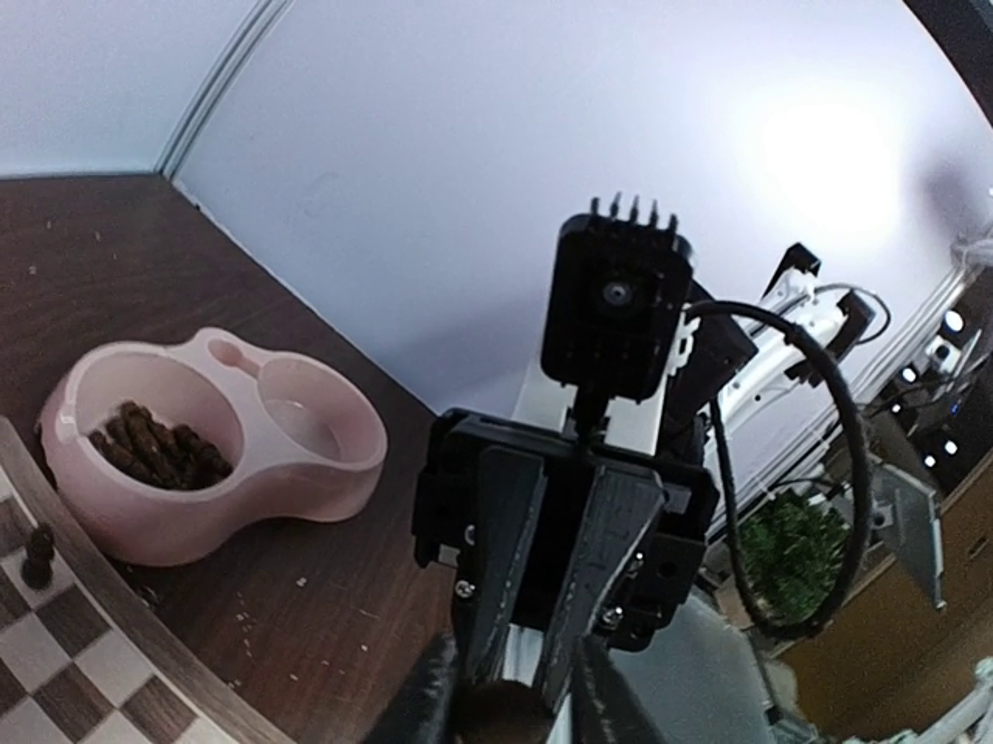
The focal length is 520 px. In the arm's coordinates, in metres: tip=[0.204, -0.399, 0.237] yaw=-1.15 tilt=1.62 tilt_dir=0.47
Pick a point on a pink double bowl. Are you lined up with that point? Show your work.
Pink double bowl: at (298, 468)
Going straight down, the gripper lands at: (501, 669)
Error right in the image ≈ -0.063 m
Error up in the image ≈ 0.237 m
Image right, in the arm's axes = (cos(yaw), sin(yaw)) = (cos(-1.15), sin(-1.15)) = (0.408, -0.913)
Image up, in the arm's axes = (-sin(yaw), cos(yaw)) = (0.913, 0.408)
Move = error right × image right + error up × image up = -0.063 × (0.408, -0.913) + 0.237 × (0.913, 0.408) = (0.191, 0.154) m
Goal = tip + move = (0.204, -0.399) + (0.191, 0.154) = (0.395, -0.245) m
Distance to move = √(0.191² + 0.154²) = 0.245 m
Lined up (within 0.02 m)? 0.245 ≥ 0.02, so no
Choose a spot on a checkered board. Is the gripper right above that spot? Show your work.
Checkered board: at (104, 673)
Going straight down, the gripper lands at: (501, 669)
Error right in the image ≈ -0.086 m
Error up in the image ≈ 0.038 m
Image right, in the arm's axes = (cos(yaw), sin(yaw)) = (cos(-1.15), sin(-1.15)) = (0.408, -0.913)
Image up, in the arm's axes = (-sin(yaw), cos(yaw)) = (0.913, 0.408)
Move = error right × image right + error up × image up = -0.086 × (0.408, -0.913) + 0.038 × (0.913, 0.408) = (0.000, 0.094) m
Goal = tip + move = (0.204, -0.399) + (0.000, 0.094) = (0.204, -0.305) m
Distance to move = √(0.000² + 0.094²) = 0.094 m
Lined up (within 0.02 m)? 0.094 ≥ 0.02, so no
